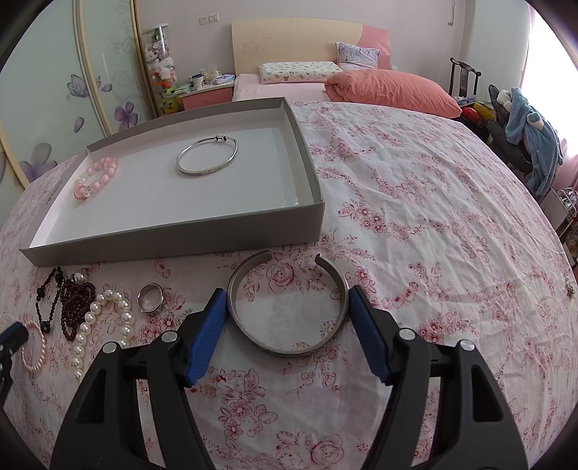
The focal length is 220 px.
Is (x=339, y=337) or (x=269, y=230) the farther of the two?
(x=269, y=230)

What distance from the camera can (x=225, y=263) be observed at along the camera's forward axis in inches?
5.47

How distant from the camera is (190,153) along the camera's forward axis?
0.733ft

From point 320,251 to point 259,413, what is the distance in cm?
10.4

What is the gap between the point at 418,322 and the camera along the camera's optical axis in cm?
10.9

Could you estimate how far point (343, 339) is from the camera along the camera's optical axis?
4.23 inches

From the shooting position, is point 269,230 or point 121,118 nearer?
point 269,230

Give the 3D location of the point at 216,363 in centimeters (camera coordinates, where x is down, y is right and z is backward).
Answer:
(6.8, -3.8, -10.0)

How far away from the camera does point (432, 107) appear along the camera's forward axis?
2.747 ft

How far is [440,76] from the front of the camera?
66.68 inches

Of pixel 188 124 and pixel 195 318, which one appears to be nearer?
pixel 195 318

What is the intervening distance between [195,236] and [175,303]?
0.045 meters

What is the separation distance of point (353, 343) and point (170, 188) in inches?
7.70

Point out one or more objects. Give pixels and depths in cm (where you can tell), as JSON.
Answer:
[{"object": "pink floral sheet", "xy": [415, 203], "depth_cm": 17.1}, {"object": "broad silver ring", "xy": [151, 297]}, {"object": "thin silver bangle", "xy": [207, 156]}, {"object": "shallow grey cardboard tray", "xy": [181, 231], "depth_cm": 11.8}, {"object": "open silver cuff bangle", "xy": [289, 349]}, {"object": "pink bead bracelet", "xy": [96, 177]}]

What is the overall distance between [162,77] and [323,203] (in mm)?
2155

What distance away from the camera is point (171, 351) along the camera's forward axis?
6.5cm

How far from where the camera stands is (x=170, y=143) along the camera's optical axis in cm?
24.4

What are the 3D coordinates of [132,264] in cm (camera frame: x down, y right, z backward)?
(2.3, -11.7, -13.6)
